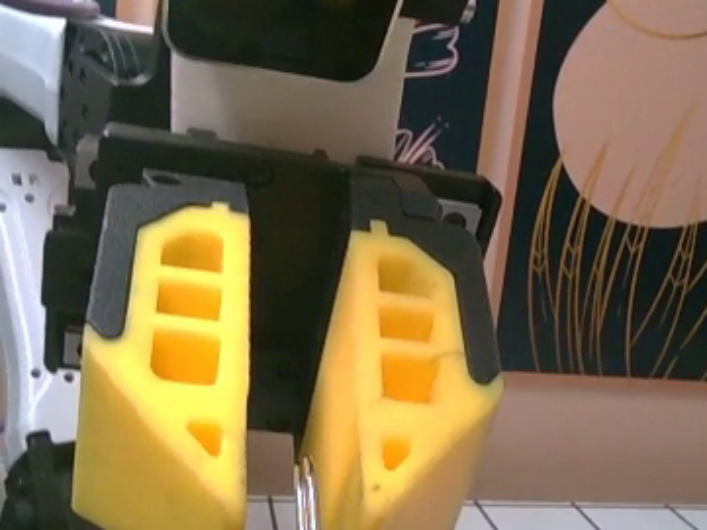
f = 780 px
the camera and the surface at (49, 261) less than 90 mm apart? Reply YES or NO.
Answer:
NO
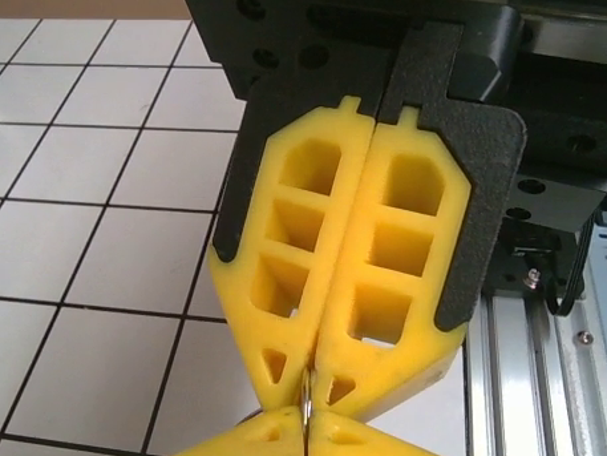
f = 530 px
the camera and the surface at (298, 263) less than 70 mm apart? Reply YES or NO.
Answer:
NO
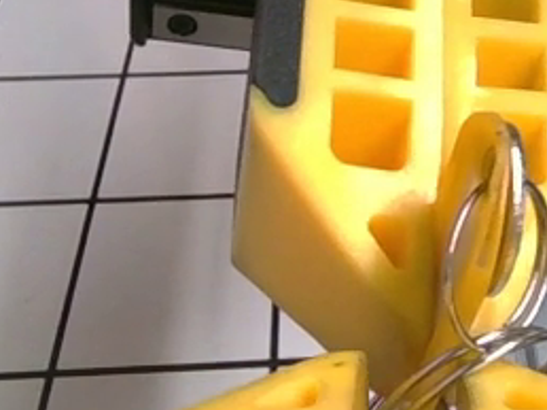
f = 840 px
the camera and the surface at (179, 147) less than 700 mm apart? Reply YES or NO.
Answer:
YES
